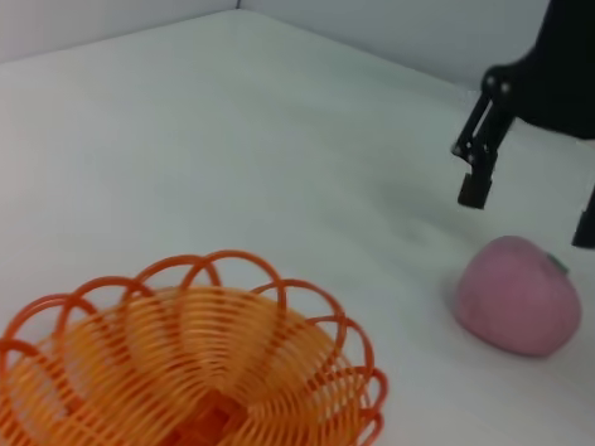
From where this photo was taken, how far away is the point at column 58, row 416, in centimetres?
That's 27.4 centimetres.
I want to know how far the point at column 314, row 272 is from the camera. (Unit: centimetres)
The camera is 41.7 centimetres from the point at column 314, row 272.
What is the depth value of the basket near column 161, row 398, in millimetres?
Depth: 299 millimetres.
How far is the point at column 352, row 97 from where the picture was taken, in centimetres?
Maybe 68.8 centimetres.
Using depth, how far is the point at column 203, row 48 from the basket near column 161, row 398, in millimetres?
Approximately 466 millimetres.
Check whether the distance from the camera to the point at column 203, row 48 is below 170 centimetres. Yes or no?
Yes.
